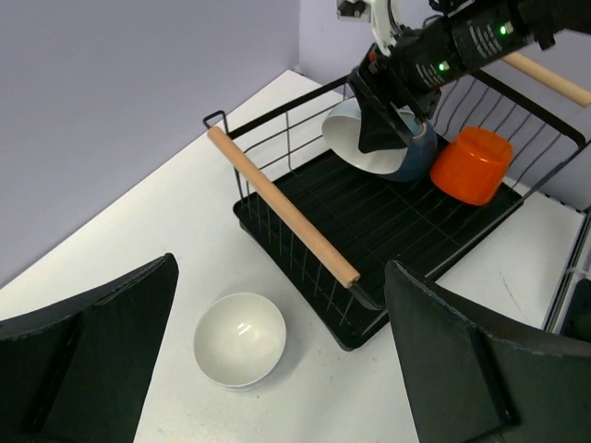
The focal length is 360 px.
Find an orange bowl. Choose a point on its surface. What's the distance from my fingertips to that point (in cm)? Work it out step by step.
Where the fingertips would meet: pixel (279, 266), depth ≈ 14.9 cm
Orange bowl: pixel (473, 164), depth ≈ 54.4 cm
Ahead = object depth − fingertip depth = 54.4 − 14.9 = 39.5 cm
Right of the fingertips ≈ 27.7 cm
Down from the fingertips ≈ -10.7 cm
Straight-line distance = √(ahead² + right² + down²) = √(39.5² + 27.7² + (-10.7)²) = 49.4 cm
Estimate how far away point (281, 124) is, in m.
0.77
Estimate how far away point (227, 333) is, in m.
0.49
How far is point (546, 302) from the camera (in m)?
0.57
